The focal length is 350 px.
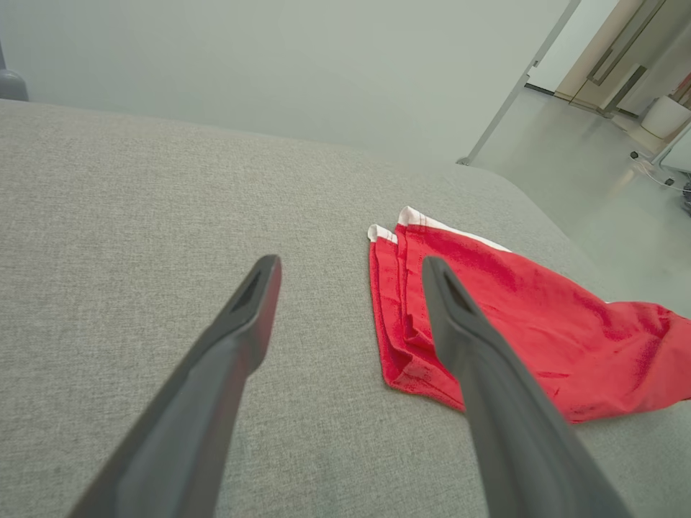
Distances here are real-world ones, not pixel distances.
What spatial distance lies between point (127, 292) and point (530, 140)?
8.083ft

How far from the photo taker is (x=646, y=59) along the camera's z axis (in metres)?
2.968

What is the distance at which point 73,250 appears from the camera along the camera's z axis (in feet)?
0.664

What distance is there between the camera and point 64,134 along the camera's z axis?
274mm

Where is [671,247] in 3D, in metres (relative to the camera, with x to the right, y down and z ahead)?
(1.627, -0.059, 1.717)

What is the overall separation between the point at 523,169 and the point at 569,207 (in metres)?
0.301

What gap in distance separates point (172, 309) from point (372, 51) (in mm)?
611

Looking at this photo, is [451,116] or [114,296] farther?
[451,116]

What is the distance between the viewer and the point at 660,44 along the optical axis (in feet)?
9.471

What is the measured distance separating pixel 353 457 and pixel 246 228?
6.69 inches

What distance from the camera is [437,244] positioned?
0.314m

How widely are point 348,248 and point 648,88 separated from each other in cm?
439.0

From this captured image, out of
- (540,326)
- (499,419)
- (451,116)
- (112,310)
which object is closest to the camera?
(499,419)

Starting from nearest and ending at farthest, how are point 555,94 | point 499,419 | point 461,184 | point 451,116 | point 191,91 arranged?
1. point 499,419
2. point 461,184
3. point 191,91
4. point 451,116
5. point 555,94

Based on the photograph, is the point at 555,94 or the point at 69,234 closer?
the point at 69,234

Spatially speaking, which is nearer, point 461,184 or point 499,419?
point 499,419

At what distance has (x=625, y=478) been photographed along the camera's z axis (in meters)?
0.265

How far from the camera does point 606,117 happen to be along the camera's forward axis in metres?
3.447

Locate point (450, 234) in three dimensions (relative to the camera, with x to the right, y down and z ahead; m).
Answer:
(0.094, -0.022, 0.314)

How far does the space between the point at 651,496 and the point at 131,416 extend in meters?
0.373

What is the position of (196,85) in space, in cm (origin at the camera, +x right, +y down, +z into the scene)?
(-26.1, -30.3, 59.3)

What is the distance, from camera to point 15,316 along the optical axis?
168 millimetres

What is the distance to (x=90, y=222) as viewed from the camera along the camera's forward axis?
0.220 meters
